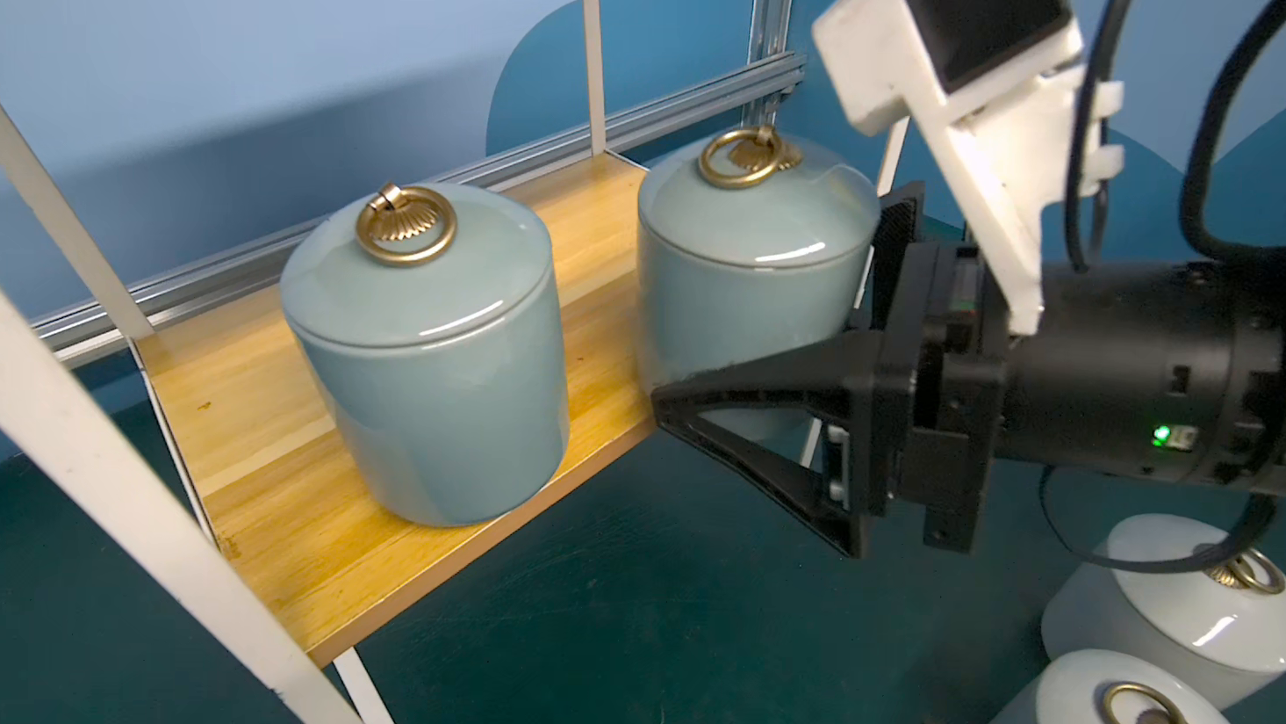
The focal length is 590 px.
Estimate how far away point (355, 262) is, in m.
0.147
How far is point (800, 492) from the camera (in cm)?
18.6
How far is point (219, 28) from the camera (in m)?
0.422
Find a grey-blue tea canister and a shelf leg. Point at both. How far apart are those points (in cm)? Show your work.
Grey-blue tea canister: at (416, 286), depth ~ 14.2 cm
Shelf leg: at (135, 510), depth ~ 11.4 cm
Gap in the image plane ~ 6.4 cm
Depth gap = 14.2 - 11.4 = 2.8 cm
Straight-line distance = sqrt(gap in the image plane**2 + depth gap**2) = sqrt(6.4**2 + 2.8**2) = 7.0 cm
